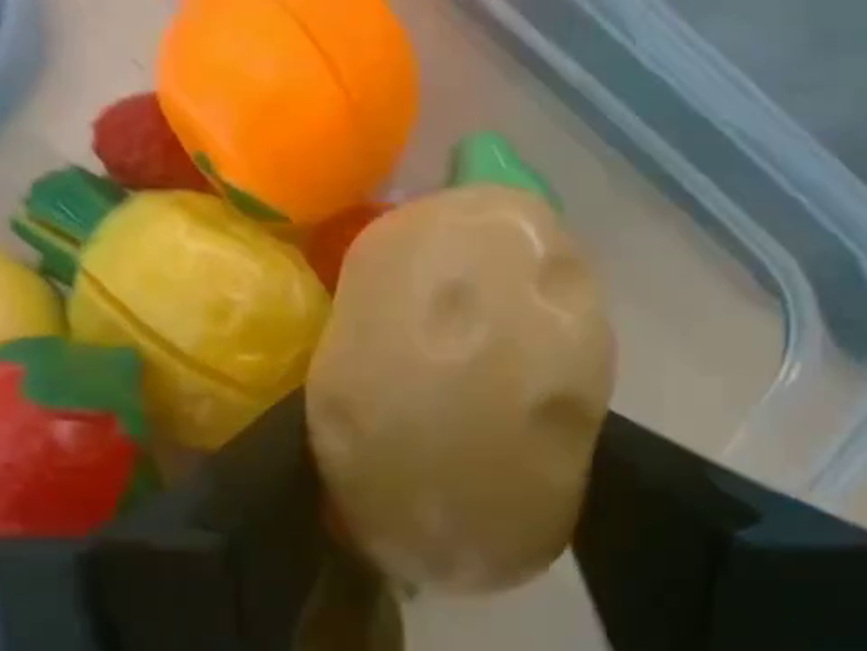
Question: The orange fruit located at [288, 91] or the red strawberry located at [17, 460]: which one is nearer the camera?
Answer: the red strawberry

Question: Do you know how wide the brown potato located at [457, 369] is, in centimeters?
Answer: approx. 4.2 cm

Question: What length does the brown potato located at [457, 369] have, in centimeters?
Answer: approx. 6.0 cm

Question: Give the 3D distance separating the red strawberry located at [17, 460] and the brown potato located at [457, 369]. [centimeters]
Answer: approx. 6.6 cm

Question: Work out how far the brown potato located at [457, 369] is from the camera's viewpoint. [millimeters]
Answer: approx. 76 mm

